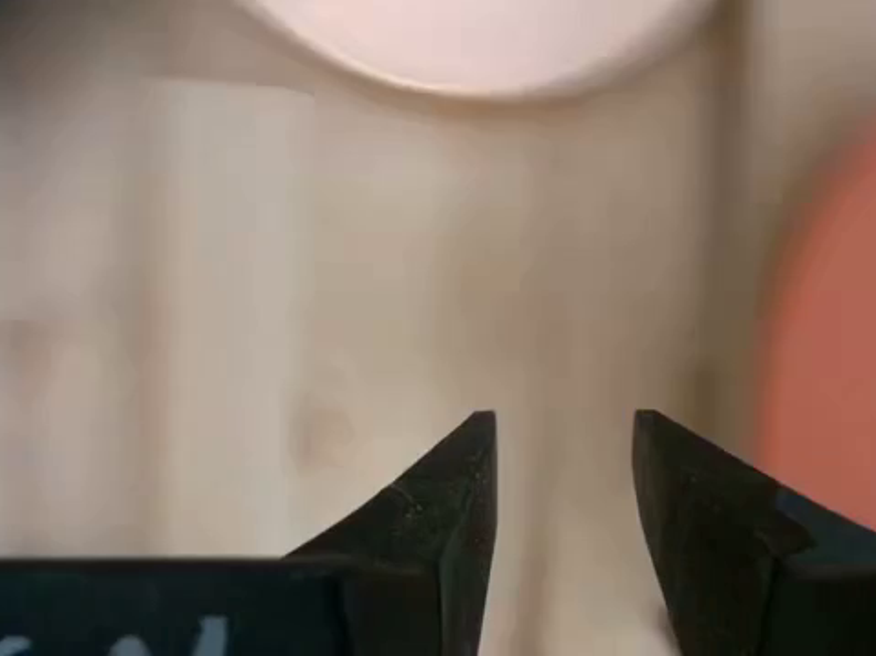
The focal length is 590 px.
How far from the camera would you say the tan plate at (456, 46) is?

Close to 18.9 cm.

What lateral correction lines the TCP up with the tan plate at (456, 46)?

Maybe 3.0 cm to the left.

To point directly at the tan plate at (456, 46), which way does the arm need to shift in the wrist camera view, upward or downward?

The answer is up.

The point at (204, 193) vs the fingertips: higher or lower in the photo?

In the photo, the point at (204, 193) appears higher than the fingertips.

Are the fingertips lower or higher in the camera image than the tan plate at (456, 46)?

The fingertips are lower in the camera image.

